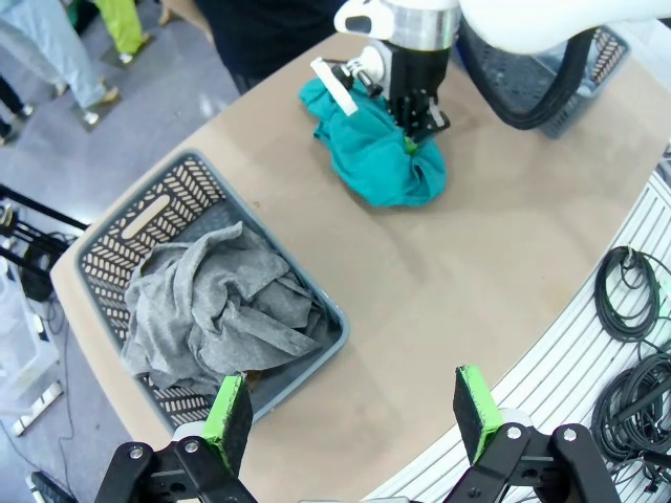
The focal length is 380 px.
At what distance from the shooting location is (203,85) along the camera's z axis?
5.624 feet

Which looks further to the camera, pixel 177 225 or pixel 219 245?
pixel 177 225

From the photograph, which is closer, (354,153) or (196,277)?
(196,277)

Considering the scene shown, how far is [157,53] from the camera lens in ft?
6.043

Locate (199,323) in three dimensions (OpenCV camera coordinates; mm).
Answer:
(-121, 63, 324)

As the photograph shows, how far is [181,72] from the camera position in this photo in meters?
1.763

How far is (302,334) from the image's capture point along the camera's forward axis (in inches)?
15.56

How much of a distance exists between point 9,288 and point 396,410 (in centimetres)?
196.9

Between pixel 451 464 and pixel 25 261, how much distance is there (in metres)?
1.559

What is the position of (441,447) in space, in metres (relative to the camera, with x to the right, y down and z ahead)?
(0.164, 0.298, 0.516)

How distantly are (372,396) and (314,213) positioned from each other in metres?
0.258

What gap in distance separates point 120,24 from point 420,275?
2.202 metres

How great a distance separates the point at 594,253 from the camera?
0.467m

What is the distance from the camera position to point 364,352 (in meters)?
0.467

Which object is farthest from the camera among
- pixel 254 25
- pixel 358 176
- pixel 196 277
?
pixel 254 25

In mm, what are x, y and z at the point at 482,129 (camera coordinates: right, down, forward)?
(229, -192, 538)

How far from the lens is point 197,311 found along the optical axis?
326mm

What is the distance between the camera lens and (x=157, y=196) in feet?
1.468

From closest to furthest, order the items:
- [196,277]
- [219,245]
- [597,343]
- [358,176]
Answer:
[196,277], [219,245], [358,176], [597,343]

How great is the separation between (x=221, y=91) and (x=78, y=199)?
91.7cm

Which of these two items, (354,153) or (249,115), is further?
(249,115)

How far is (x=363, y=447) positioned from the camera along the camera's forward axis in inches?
17.04

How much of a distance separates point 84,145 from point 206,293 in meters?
1.982
